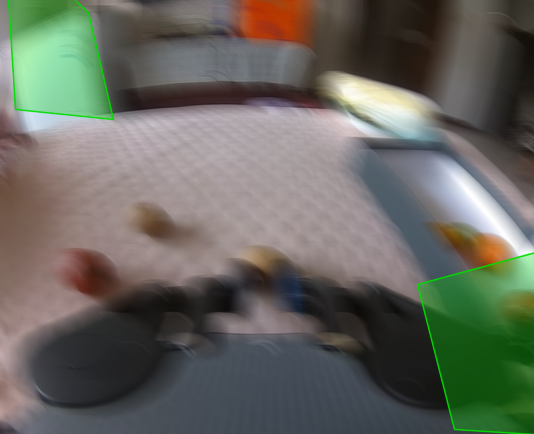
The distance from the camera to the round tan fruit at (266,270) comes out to 15.3 cm.
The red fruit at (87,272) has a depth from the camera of 13.5 cm.
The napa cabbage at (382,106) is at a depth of 35.2 cm.
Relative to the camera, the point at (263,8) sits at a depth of 115.2 cm.
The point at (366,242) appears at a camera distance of 20.5 cm.
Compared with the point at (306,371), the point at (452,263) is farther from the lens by 9.2 cm.
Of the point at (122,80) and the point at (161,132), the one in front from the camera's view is the point at (161,132).
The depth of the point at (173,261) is 17.9 cm.
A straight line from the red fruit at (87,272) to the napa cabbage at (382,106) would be 43.6 cm long.
